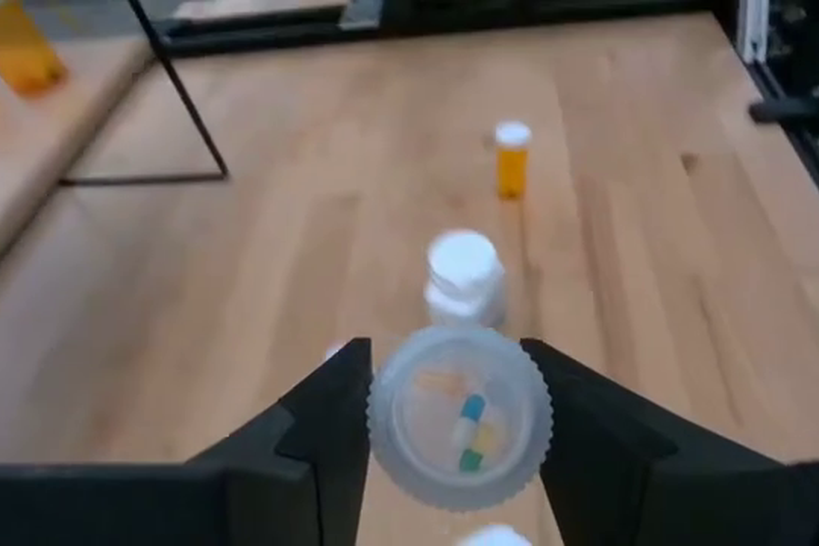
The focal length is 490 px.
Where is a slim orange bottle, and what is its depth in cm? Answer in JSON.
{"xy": [511, 129], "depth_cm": 38.2}
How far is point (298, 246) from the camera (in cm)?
42.1
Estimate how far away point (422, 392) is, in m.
0.088
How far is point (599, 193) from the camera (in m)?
0.409
